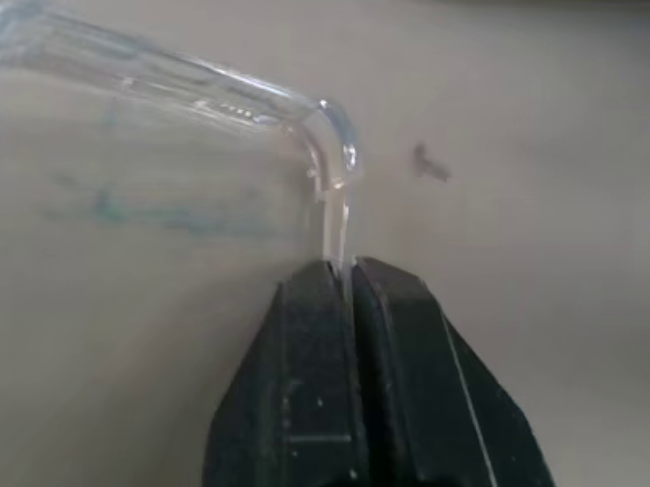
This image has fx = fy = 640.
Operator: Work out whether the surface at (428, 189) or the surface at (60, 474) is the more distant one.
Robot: The surface at (428, 189)
